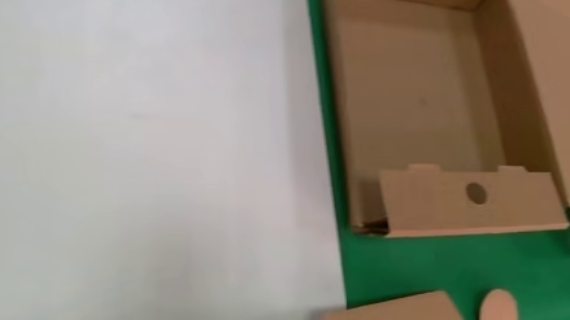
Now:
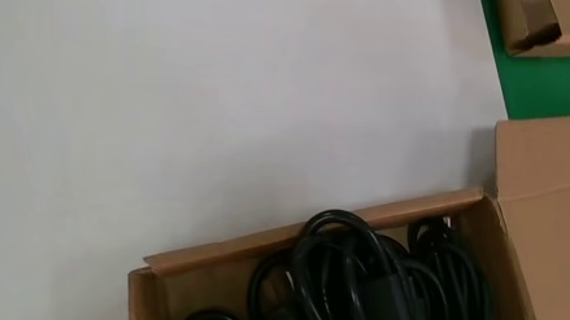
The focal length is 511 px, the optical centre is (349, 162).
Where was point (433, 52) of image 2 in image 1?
[278, 232]
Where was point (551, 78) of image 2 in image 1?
[392, 254]
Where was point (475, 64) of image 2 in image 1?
[319, 243]
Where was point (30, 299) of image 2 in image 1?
out of view
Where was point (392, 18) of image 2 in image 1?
[242, 199]
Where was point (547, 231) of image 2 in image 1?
out of view
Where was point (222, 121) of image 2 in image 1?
[52, 306]
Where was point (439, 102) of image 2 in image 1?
[280, 283]
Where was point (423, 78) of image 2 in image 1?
[267, 258]
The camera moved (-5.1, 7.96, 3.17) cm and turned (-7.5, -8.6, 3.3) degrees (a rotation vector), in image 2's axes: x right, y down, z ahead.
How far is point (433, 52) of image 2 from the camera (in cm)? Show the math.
Same point in image 1: (278, 232)
Lens distortion: small
With the camera's turn undone = (278, 232) rotated by (7.5, 8.6, -3.3) degrees = (358, 166)
Shift in y = 166 - 52 = 114 px
Pixels from centre = 166 - 162 = 4 px
Depth = (focal length * move down - pixels from centre * move ahead) / shift = (511 * 7.96 - 4 * 3.17) / 114 = (4067.56 - 12.68) / 114 = 4054.88 / 114 = 35.6 cm
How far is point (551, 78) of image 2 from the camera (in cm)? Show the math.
Same point in image 1: (392, 254)
Lens distortion: small
With the camera's turn undone = (392, 254) rotated by (7.5, 8.6, -3.3) degrees = (473, 183)
Shift in y = 183 - 78 = 105 px
Pixels from centre = 183 - 162 = 21 px
Depth = (focal length * move down - pixels from centre * move ahead) / shift = (511 * 7.96 - 21 * 3.17) / 105 = (4067.56 - 66.57) / 105 = 4000.99 / 105 = 38.1 cm
